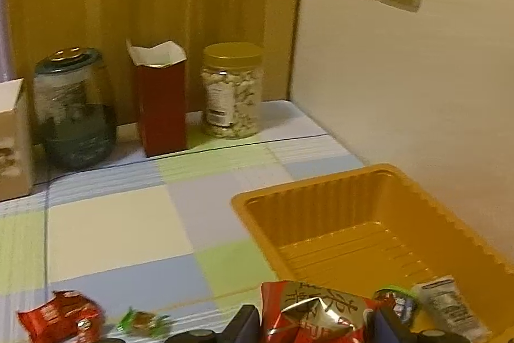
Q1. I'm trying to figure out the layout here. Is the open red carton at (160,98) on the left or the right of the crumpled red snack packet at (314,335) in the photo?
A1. Left.

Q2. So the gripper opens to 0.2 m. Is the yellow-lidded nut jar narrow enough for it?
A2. Yes.

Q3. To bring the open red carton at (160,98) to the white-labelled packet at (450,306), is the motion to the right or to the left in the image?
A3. Right.

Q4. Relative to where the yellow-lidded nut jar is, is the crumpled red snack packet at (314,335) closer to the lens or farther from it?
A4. Closer.

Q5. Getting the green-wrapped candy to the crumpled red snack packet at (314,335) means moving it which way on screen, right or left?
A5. Right.

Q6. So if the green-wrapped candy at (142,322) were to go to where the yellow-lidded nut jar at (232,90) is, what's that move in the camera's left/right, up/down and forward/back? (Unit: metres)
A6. Right by 0.028 m, up by 0.283 m, forward by 0.266 m.

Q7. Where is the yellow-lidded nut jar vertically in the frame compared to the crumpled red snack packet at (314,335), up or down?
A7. Up.

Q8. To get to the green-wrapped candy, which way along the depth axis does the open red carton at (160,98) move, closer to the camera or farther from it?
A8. Closer.

